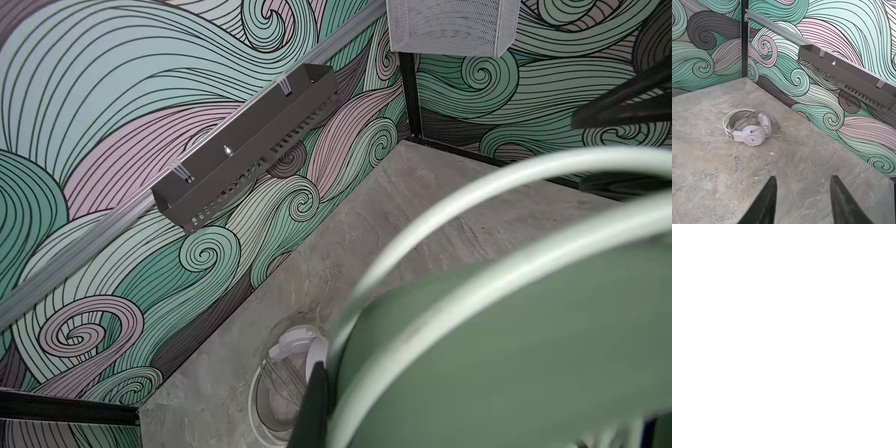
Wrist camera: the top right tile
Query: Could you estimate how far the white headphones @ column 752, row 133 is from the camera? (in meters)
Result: About 0.538 meters from the camera.
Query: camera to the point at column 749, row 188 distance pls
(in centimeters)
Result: About 47.3 centimeters.
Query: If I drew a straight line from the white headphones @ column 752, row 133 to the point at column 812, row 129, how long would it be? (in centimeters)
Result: Estimated: 35.9 centimeters.
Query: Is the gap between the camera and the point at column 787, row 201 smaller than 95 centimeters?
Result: yes
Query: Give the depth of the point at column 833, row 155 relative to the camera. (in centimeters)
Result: About 63.2 centimeters from the camera.
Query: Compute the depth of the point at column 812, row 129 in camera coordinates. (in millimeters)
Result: Maybe 741 millimeters.
